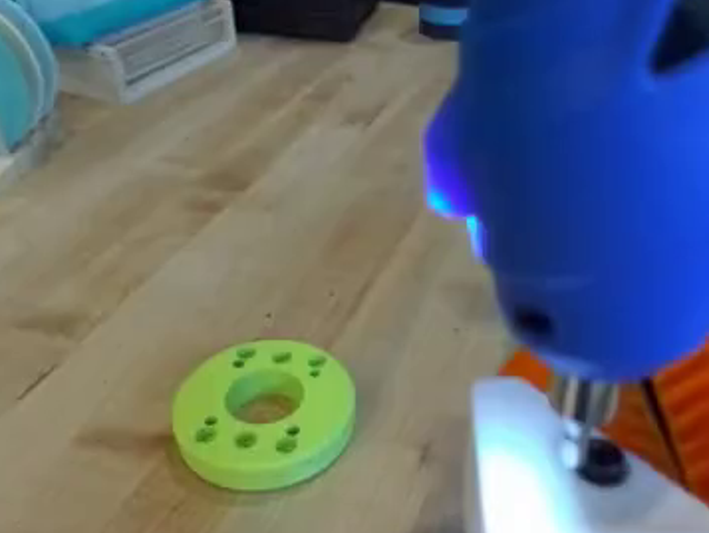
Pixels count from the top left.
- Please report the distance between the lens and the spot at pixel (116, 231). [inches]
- Depth: 20.9 in.
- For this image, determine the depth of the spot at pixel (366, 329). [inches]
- 17.1 in, roughly.
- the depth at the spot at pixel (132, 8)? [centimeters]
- About 71.9 cm from the camera.
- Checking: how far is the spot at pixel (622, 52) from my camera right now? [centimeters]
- Depth: 7.2 cm.
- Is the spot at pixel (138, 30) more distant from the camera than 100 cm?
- no
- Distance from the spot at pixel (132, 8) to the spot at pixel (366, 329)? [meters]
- That's roughly 0.452 m.
